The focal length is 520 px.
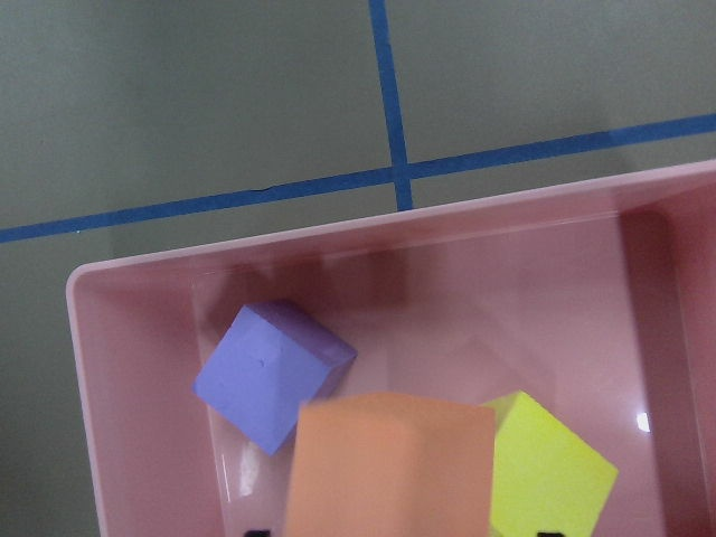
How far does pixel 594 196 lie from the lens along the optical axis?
0.227 m

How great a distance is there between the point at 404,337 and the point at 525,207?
0.128m

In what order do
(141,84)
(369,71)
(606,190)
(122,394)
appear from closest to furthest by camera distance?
(606,190) → (122,394) → (369,71) → (141,84)

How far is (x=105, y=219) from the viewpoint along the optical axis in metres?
0.376

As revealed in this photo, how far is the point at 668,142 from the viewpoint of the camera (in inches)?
11.51

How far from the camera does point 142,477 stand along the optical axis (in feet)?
0.965

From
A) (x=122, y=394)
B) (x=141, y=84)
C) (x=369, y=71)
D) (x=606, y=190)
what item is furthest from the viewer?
(x=141, y=84)

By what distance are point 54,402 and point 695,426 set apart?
43.3 cm

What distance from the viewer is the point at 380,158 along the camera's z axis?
329 mm

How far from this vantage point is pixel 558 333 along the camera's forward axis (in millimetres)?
306

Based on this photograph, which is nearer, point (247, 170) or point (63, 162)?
point (247, 170)

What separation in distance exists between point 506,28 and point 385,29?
0.243ft

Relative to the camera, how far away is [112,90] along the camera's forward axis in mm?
372

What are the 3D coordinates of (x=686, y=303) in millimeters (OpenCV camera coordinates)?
(183, 21, 288)

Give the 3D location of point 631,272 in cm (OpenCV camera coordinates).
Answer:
(15.7, 0.3, 29.6)

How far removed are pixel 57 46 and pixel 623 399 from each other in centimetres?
45.5

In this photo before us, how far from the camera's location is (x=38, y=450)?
0.395m

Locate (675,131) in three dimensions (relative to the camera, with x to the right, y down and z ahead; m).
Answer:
(0.179, -0.077, 0.291)

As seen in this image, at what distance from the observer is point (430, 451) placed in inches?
6.17

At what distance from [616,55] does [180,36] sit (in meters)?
0.282

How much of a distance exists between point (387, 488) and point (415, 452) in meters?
0.013

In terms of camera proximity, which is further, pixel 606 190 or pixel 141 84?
pixel 141 84

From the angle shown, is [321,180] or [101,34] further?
[101,34]
